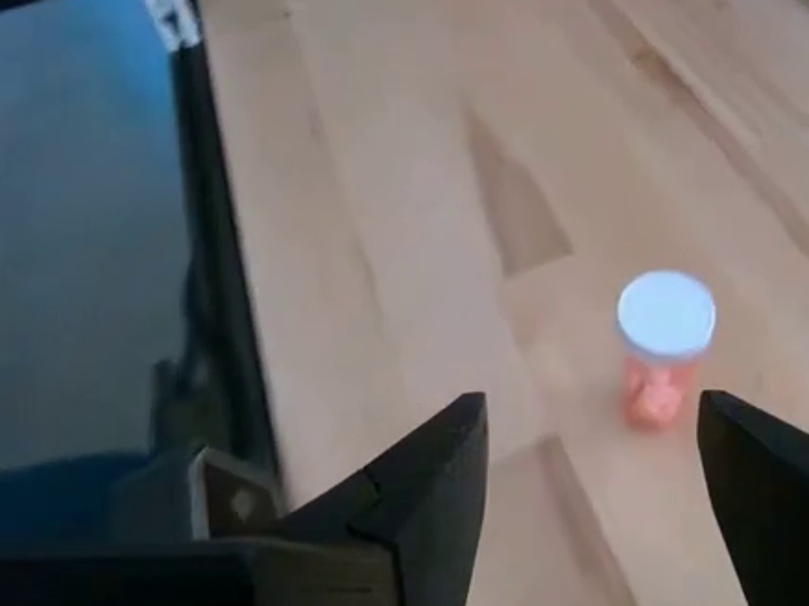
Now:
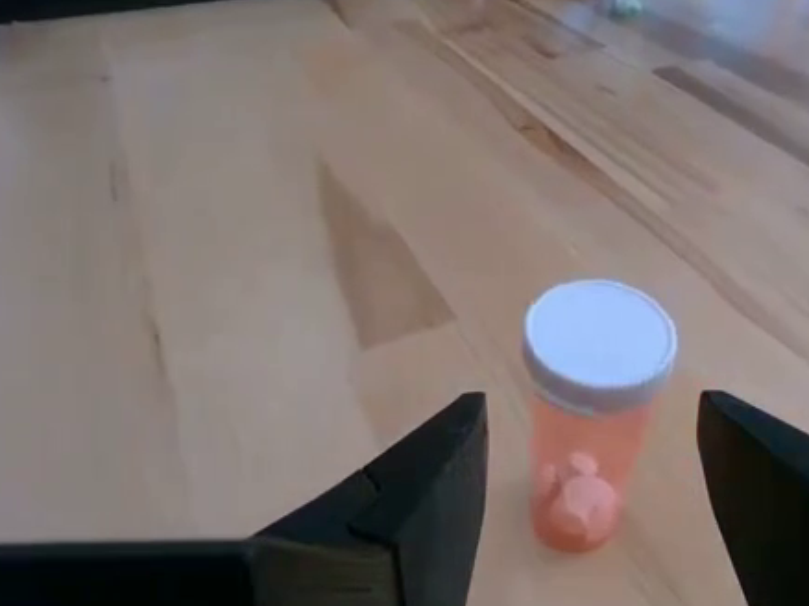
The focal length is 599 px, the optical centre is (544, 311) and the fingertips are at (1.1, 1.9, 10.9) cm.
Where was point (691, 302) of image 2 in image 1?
[763, 243]
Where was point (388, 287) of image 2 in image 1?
[524, 220]
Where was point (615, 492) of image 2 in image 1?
[680, 395]
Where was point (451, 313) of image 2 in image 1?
[572, 247]
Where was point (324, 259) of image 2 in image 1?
[474, 198]
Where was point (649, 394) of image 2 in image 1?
[692, 357]
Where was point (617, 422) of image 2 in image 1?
[674, 367]
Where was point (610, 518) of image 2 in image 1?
[674, 412]
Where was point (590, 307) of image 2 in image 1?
[661, 292]
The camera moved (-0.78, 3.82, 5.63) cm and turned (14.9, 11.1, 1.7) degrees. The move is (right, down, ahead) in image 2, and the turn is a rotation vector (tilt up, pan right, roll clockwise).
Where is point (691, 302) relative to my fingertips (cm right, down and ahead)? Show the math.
In image 1: (763, 243)
Lens distortion: small
With the camera's turn undone = (763, 243) rotated by (-14.9, -11.1, -1.7) degrees = (639, 395)
Shift in y = 395 - 302 = 93 px
Pixels from centre = 395 - 311 = 84 px
Depth = (focal length * move down - pixels from centre * move ahead) / shift = (599 * 3.82 - 84 * 5.63) / 93 = (2288.18 - 472.92) / 93 = 1815.26 / 93 = 19.5 cm
Right of the camera = (x - centre x) * depth / focal length = (691 - 544) * 19.5 / 599 = 4.8 cm
Down from the camera = (y - centre y) * depth / focal length = (302 - 311) * 19.5 / 599 = -0.3 cm
From the fingertips = (right, down, depth) - fingertips = (4.8, -0.3, 19.5) - (1.1, 1.9, 10.9) = (3.7, -2.2, 8.6) cm
If I closed now, would that point be between the fingertips? no
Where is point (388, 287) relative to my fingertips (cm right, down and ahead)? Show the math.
In image 1: (524, 220)
Lens distortion: small
With the camera's turn undone = (524, 220) rotated by (-14.9, -11.1, -1.7) degrees = (405, 379)
Shift in y = 379 - 287 = 92 px
Pixels from centre = 379 - 311 = 68 px
Depth = (focal length * move down - pixels from centre * move ahead) / shift = (599 * 3.82 - 68 * 5.63) / 92 = (2288.18 - 382.84) / 92 = 1905.34 / 92 = 20.7 cm
Right of the camera = (x - centre x) * depth / focal length = (388 - 544) * 20.7 / 599 = -5.4 cm
Down from the camera = (y - centre y) * depth / focal length = (287 - 311) * 20.7 / 599 = -0.8 cm
From the fingertips = (right, down, depth) - fingertips = (-5.4, -0.8, 20.7) - (1.1, 1.9, 10.9) = (-6.5, -2.7, 9.8) cm
If I closed now, would that point be between the fingertips? no
